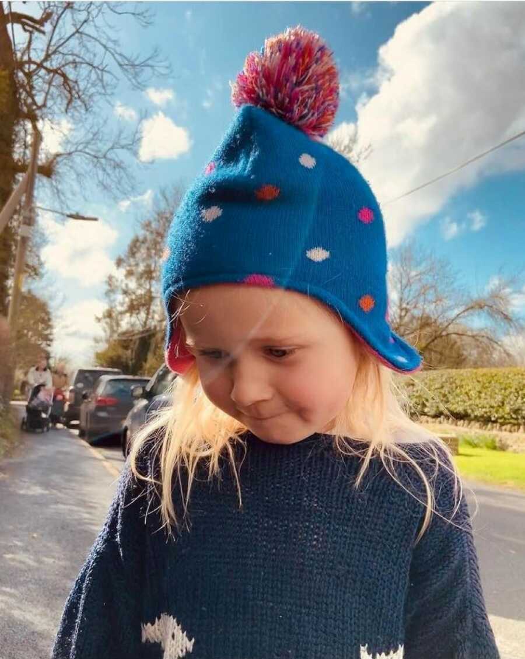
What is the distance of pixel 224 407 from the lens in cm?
113

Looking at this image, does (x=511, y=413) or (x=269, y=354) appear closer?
(x=269, y=354)

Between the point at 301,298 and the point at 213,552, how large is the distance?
504 mm

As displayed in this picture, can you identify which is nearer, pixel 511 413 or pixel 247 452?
pixel 247 452

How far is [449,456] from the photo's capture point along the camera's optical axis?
126cm

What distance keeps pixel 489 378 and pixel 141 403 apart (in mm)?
9590

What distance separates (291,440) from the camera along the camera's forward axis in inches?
44.5

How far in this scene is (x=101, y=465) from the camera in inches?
299

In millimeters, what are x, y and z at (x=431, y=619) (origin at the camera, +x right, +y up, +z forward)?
(316, -542, 1104)

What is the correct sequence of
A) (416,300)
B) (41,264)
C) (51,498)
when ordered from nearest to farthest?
(51,498) < (416,300) < (41,264)

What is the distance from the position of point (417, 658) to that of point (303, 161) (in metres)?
0.96

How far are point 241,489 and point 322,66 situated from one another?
905 millimetres

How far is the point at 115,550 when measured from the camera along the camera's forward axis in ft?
3.95

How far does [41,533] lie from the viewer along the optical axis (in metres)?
3.93

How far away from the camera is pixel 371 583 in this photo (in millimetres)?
1072

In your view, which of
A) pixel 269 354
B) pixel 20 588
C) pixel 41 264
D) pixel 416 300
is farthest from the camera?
pixel 41 264

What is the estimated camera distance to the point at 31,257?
1377 cm

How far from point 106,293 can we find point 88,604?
24.1 m

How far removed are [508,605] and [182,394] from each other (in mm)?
2678

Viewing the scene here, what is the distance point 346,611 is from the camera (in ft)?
3.46

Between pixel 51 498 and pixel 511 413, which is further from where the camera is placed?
pixel 511 413

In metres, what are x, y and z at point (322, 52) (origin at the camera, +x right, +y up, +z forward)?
(0.13, 0.60, 1.28)

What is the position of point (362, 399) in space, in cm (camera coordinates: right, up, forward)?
(22, -15, 128)
